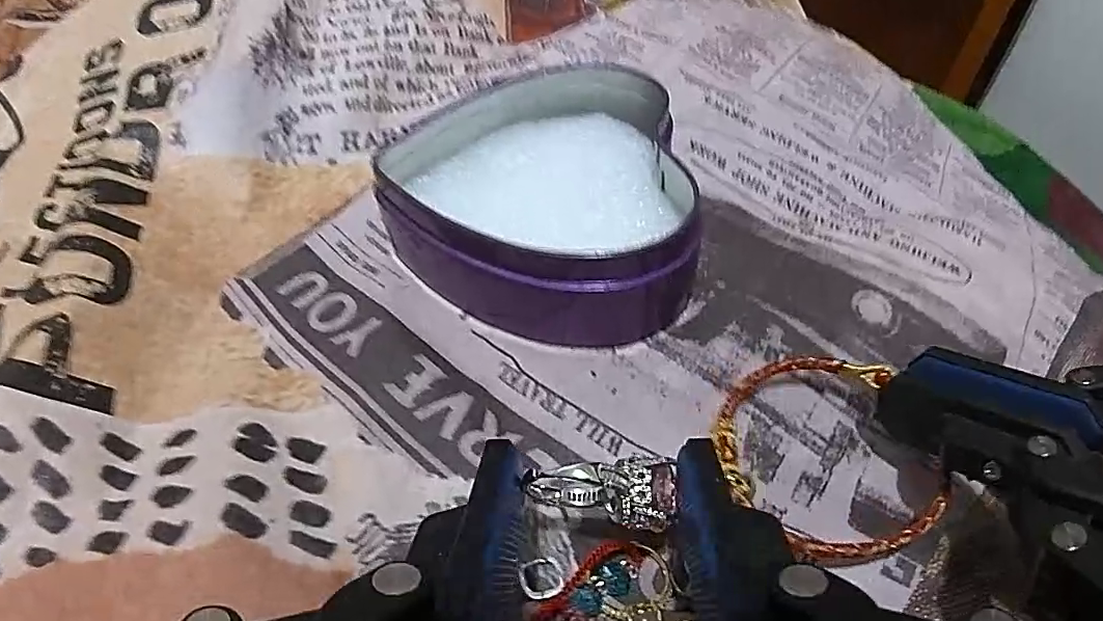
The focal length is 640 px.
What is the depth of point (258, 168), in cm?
20.8
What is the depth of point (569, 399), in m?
0.167
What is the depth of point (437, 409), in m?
0.162
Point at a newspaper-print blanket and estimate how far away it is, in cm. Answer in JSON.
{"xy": [136, 368], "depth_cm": 14.1}
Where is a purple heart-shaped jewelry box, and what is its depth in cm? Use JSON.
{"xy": [534, 293], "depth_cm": 16.7}
